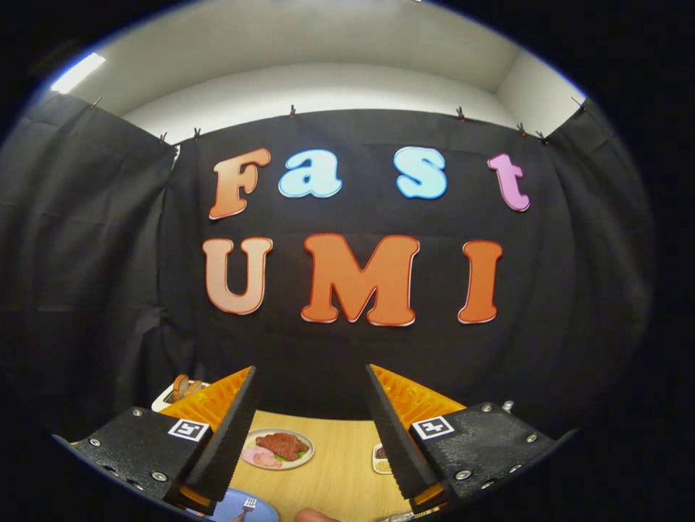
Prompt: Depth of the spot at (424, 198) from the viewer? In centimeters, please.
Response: About 68.7 centimeters

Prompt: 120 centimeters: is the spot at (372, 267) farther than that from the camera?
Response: No

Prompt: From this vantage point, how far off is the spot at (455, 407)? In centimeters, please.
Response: About 8.2 centimeters

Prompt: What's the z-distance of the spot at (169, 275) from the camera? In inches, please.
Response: About 28.9 inches

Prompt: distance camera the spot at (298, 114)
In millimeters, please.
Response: About 751 millimeters

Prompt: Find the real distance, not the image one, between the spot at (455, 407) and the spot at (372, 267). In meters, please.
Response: About 0.603 meters

